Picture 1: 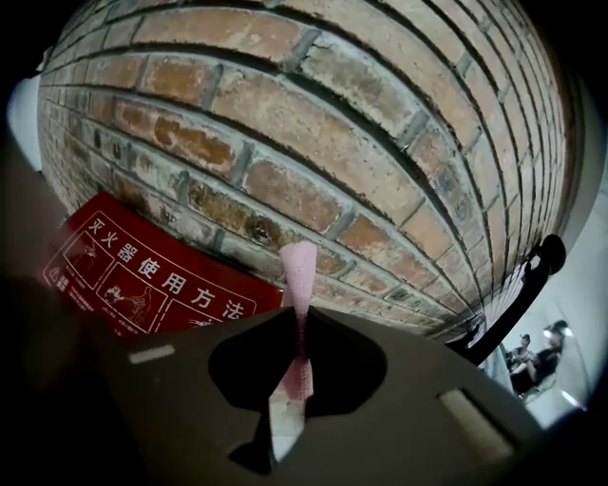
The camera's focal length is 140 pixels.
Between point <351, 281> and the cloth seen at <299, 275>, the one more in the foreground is the cloth seen at <299, 275>.
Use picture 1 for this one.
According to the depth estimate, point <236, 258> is 0.207 metres from the camera.
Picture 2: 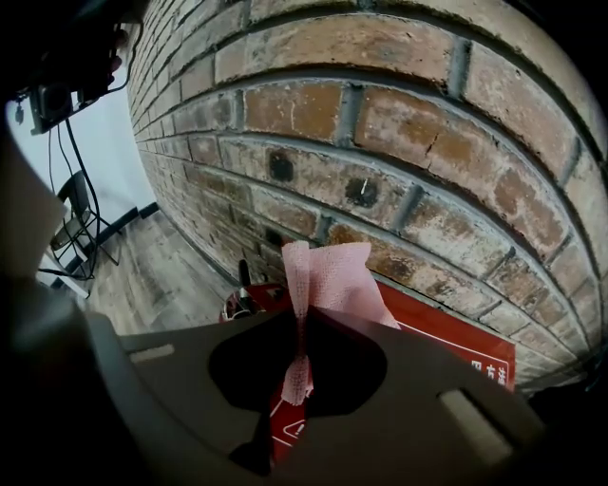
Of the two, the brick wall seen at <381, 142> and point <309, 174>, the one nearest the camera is the brick wall seen at <381, 142>.
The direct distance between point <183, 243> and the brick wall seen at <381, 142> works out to 1.127 metres.
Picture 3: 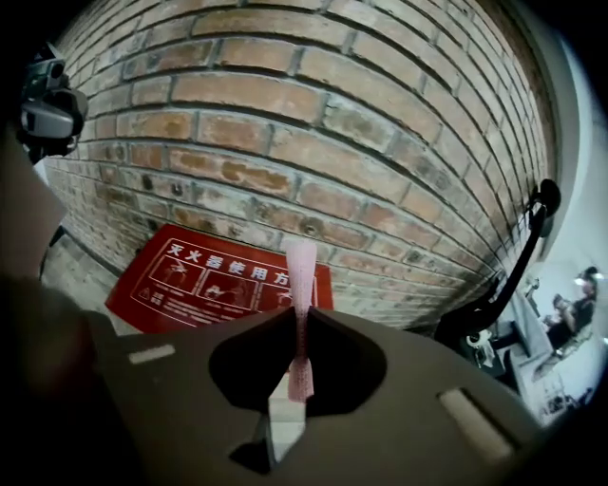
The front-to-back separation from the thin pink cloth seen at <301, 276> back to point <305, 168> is 0.105 metres.
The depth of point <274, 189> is 0.224 metres.
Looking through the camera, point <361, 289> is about 0.396 metres away.
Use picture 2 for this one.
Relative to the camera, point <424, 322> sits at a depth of 0.103 metres.
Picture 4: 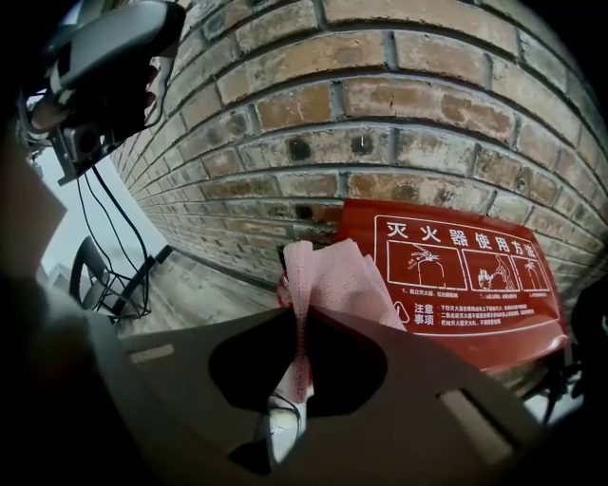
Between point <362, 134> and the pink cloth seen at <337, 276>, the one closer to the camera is the pink cloth seen at <337, 276>.
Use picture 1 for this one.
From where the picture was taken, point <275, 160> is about 0.125 metres away.
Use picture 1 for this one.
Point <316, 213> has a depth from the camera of 0.156 metres.
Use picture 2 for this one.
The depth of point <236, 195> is 0.217 metres.
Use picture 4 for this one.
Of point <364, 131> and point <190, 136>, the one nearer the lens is point <364, 131>.
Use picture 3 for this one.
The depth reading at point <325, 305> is 0.232 metres.
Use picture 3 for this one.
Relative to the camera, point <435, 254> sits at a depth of 0.318 metres.
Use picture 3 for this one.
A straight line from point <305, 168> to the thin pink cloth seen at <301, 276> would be 0.170 metres long.
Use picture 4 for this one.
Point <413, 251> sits 0.124 metres from the camera.
